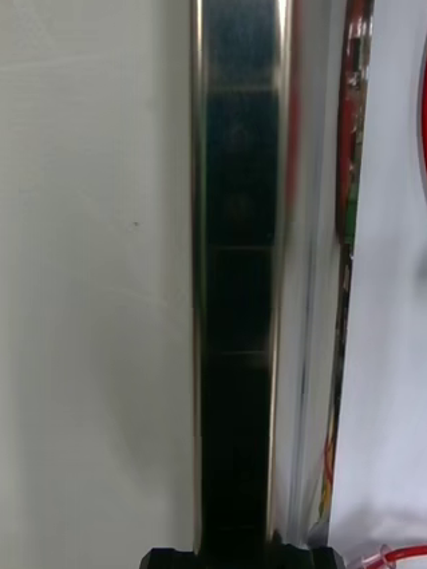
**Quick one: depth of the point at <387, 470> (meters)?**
I'd say 0.107 m.

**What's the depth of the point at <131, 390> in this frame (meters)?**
That's 0.112 m.

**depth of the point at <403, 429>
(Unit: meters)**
About 0.104 m.

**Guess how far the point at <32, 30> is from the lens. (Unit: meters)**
Roughly 0.096 m from the viewpoint.

